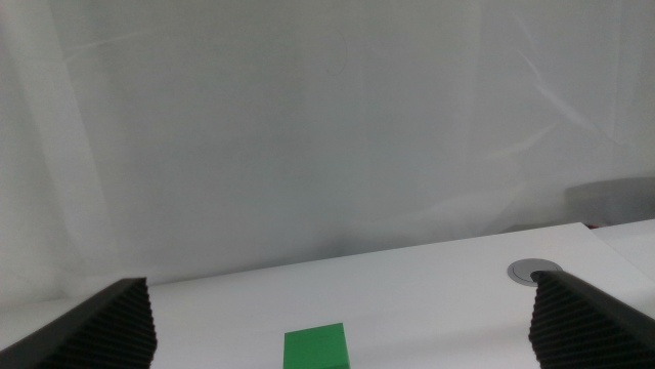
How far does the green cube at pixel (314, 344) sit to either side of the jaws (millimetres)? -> 16 mm left
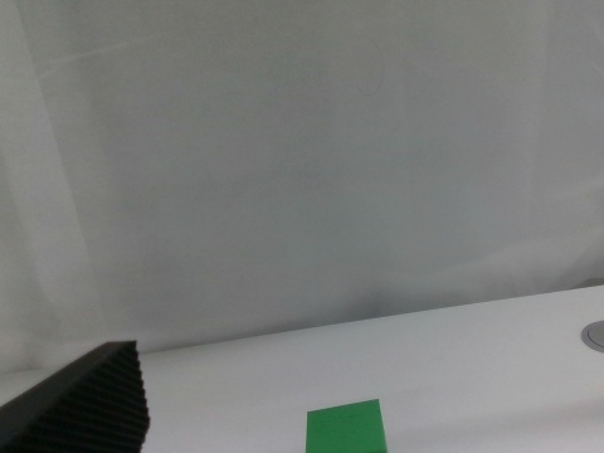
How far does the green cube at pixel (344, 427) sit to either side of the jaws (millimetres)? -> 16 mm left
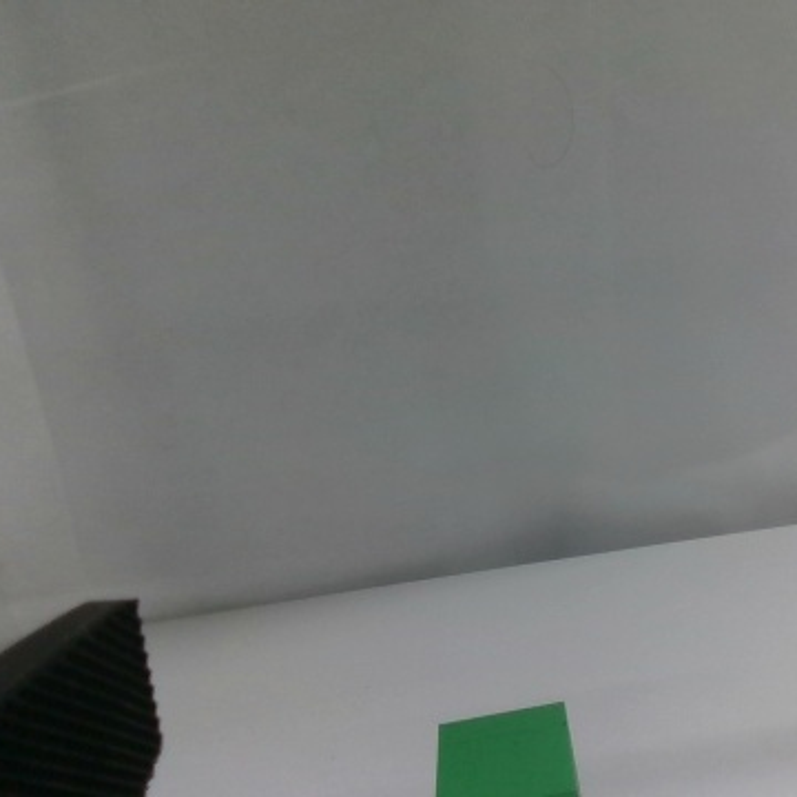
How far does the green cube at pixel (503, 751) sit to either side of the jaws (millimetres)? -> 16 mm left
